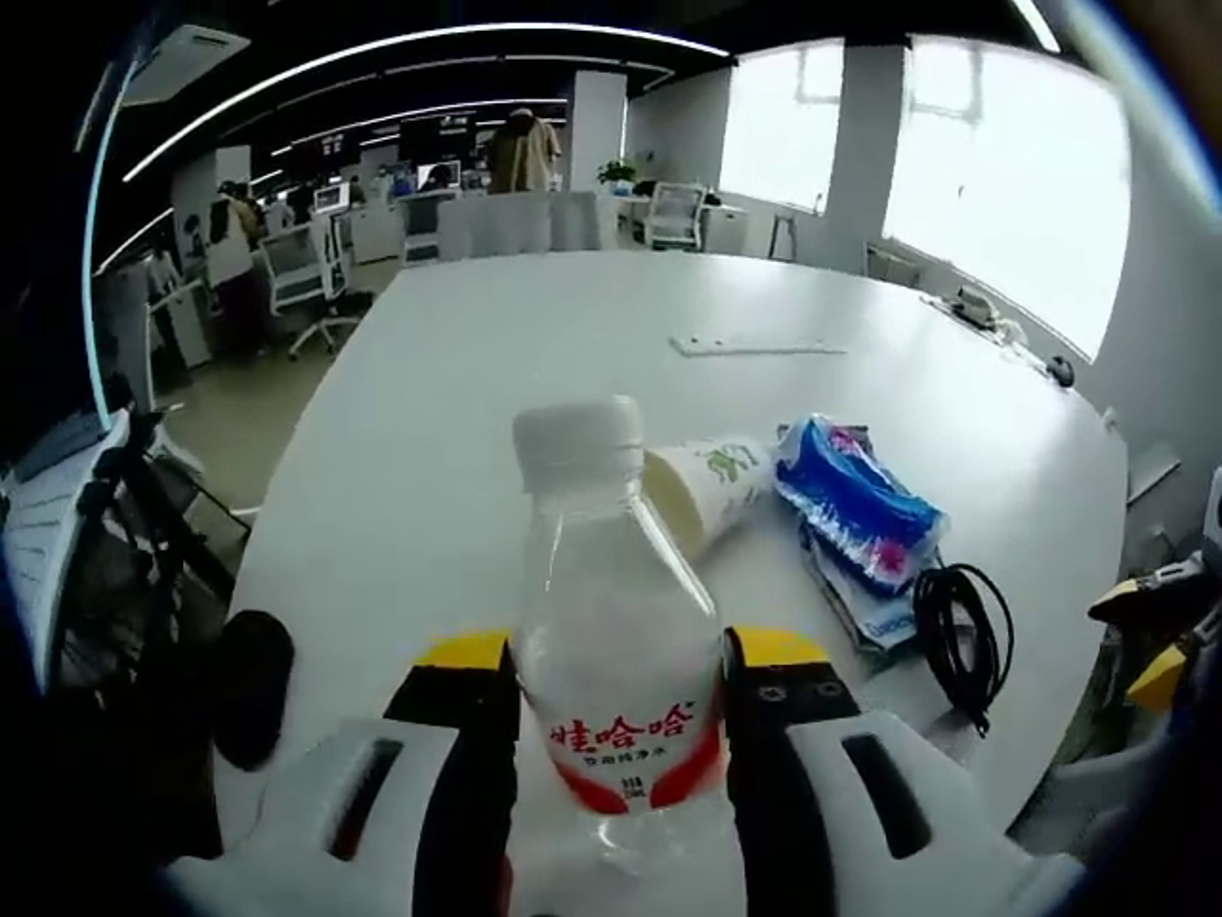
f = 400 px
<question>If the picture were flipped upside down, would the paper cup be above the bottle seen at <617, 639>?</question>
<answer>No</answer>
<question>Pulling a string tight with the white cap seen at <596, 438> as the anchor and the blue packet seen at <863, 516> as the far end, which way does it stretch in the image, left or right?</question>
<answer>Right</answer>
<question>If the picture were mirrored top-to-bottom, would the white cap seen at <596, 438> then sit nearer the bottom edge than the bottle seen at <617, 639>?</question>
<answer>Yes</answer>
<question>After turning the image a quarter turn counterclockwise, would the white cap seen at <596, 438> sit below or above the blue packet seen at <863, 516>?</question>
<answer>Below</answer>
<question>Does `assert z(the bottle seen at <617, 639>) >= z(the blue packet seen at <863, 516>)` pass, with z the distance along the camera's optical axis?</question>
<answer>No</answer>
